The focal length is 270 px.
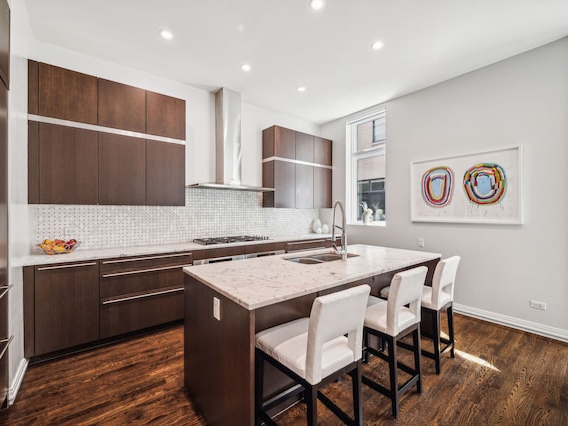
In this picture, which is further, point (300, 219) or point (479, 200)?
point (300, 219)

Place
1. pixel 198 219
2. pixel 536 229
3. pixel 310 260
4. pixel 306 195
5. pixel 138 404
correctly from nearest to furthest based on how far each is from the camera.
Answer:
pixel 138 404 < pixel 310 260 < pixel 536 229 < pixel 198 219 < pixel 306 195

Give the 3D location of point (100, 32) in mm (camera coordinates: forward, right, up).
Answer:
(2586, -1747, 1719)

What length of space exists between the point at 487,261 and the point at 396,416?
2.40 m

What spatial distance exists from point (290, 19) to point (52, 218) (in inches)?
120

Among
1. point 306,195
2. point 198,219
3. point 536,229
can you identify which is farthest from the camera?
point 306,195

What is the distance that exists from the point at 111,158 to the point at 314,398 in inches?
113

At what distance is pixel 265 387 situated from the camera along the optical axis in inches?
64.6

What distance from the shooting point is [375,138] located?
15.1 feet

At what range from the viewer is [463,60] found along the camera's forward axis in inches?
121

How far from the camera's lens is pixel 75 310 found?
2434 millimetres

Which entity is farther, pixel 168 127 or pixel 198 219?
pixel 198 219

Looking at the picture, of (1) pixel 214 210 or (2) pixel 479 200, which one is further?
(1) pixel 214 210

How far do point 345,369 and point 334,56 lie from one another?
118 inches

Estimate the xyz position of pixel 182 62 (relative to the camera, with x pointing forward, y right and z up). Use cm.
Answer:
(313, -117, 174)

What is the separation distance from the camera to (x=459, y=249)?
3.45 metres

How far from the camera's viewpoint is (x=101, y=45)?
2805 mm

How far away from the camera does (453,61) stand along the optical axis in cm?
309

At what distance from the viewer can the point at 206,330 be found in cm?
167

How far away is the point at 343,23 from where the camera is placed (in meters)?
2.45

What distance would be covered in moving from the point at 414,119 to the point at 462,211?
144 cm

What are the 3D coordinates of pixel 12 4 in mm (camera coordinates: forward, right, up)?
(1904, -1903, 1462)

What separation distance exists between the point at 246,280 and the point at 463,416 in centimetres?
162
